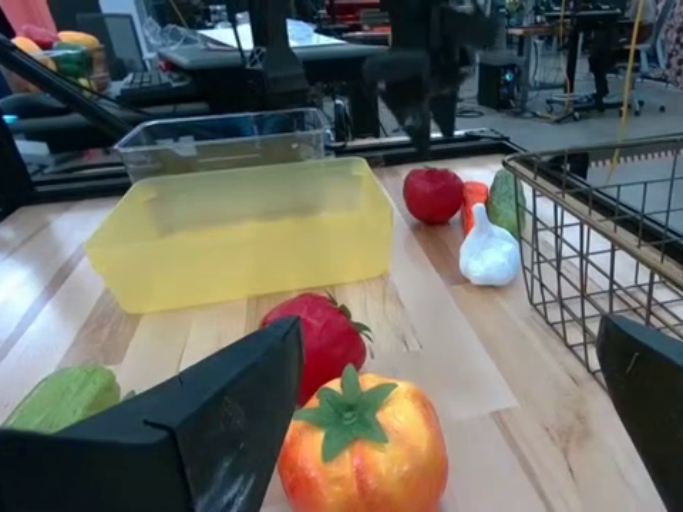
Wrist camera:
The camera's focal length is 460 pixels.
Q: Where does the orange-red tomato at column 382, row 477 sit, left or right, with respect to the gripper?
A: left
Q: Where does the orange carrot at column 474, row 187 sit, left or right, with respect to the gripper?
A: right
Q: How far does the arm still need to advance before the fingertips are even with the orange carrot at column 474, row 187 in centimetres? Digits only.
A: 43.7
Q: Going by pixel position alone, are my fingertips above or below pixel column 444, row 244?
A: below
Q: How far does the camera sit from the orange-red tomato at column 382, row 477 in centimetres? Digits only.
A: 19.2
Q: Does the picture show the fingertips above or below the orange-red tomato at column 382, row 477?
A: above
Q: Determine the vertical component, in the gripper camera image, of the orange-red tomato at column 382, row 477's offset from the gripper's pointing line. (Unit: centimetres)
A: 9.7 down
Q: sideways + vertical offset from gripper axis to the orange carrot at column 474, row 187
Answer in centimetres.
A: 6.7 right, 5.5 down
